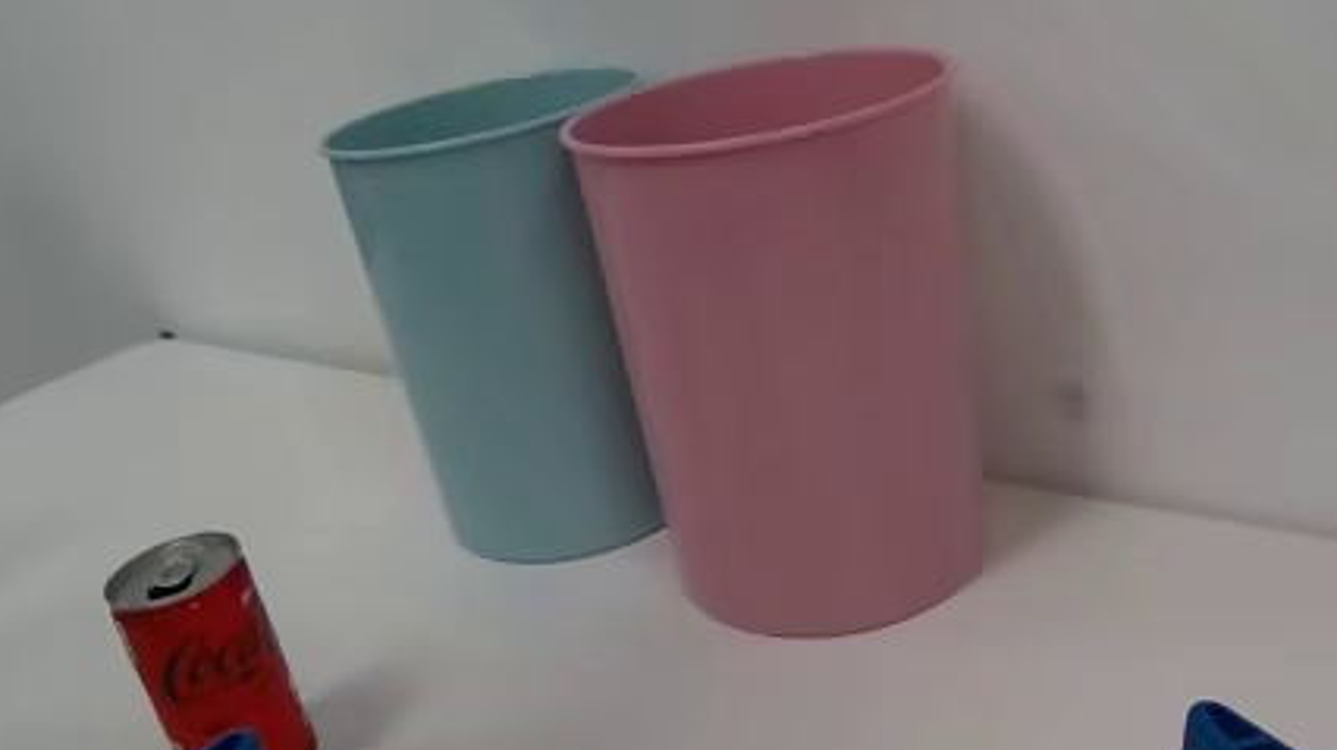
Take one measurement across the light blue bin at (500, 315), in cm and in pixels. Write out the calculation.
Real size ≈ 26.3 cm
Edge pixels: (478, 87), (505, 563)
Size in the image = √((505 − 478)² + (563 − 87)²) = 477 px
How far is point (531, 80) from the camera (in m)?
0.683
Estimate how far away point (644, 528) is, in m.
0.643
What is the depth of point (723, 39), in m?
0.622
